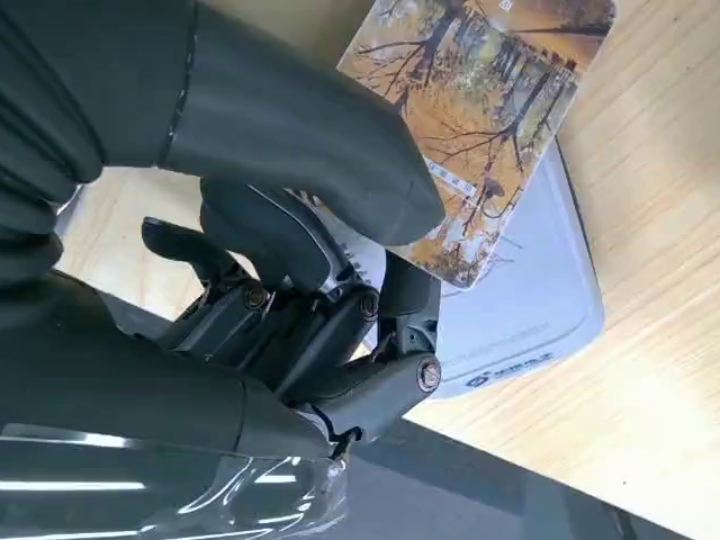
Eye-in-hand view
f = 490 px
Q1. For this photo, is the spot at pixel column 564, row 406 or the spot at pixel column 532, row 267 closer to the camera?
A1. The nearer one is the spot at pixel column 532, row 267.

Q2. How much is the distance from the spot at pixel column 565, row 300 to the spot at pixel column 511, row 401, in centimetres?
A2. I'd say 7.8 cm.

Q3. If you measured straight from the spot at pixel column 516, row 271 to the spot at pixel column 505, row 365 with a ruler, what would you get, in centimetres?
A3. ~4.9 cm

Q4. Work out how far the spot at pixel column 610, row 424 is from the spot at pixel column 532, row 267. In centimetres, please.
A4. Approximately 14.2 cm.

Q5. Camera distance of the spot at pixel column 610, row 424, in centimetres?
A5. The camera is 26.4 cm from the spot at pixel column 610, row 424.

Q6. Can you tell if the spot at pixel column 565, row 300 is more than 40 cm away from the camera?
A6. Nope

